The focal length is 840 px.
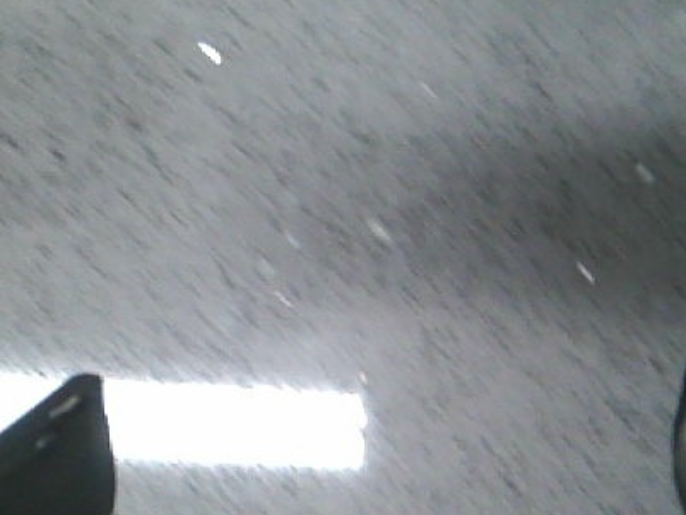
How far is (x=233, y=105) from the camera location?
27.1 cm

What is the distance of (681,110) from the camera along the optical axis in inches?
10.38

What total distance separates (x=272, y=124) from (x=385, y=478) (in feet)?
0.389

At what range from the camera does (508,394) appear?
10.63 inches

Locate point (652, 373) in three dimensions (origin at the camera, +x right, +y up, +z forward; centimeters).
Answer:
(9.9, -3.7, 26.7)

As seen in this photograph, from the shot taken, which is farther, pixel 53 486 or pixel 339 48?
pixel 339 48

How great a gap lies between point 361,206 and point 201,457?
0.095 meters

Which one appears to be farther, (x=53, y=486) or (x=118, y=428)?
(x=118, y=428)

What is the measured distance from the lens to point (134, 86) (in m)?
0.273

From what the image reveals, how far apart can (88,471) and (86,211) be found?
6.97 inches

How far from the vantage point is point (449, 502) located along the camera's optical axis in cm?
27.2

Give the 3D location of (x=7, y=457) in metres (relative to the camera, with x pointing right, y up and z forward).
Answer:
(-0.035, -0.021, 0.094)

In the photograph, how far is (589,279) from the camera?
0.267m

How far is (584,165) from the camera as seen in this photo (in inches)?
10.47

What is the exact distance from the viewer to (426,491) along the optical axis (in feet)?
0.895

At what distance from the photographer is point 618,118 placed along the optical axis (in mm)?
265

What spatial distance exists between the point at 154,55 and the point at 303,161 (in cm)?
5.9

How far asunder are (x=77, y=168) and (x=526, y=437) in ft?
0.547

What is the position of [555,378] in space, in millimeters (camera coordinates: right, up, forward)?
(68, -39, 269)

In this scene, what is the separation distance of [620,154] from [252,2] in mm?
128

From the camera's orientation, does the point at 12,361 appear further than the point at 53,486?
Yes
